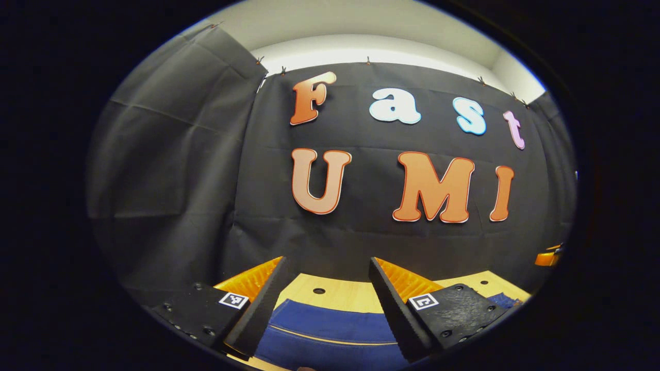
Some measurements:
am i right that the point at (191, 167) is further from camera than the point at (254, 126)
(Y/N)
N.
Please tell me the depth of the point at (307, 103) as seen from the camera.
62.9 centimetres.
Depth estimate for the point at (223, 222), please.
66.3 centimetres.
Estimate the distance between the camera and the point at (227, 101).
58.1 centimetres.
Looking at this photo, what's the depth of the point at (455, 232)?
49.8 centimetres.
